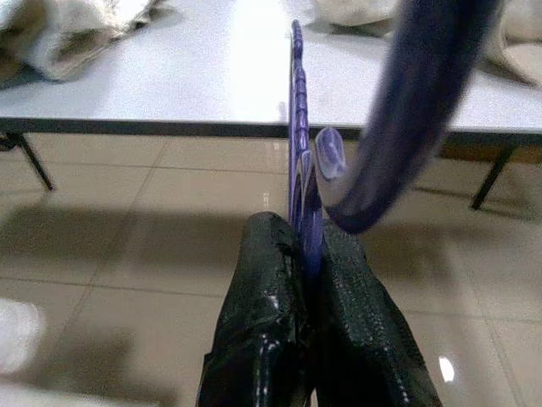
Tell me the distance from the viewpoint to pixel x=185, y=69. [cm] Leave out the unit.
35.5
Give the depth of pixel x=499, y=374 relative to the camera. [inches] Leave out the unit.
30.3
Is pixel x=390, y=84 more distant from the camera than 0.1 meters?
No
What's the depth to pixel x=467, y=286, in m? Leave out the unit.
0.906
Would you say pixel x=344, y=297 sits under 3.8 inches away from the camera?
Yes
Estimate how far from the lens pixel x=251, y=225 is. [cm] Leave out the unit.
7.9
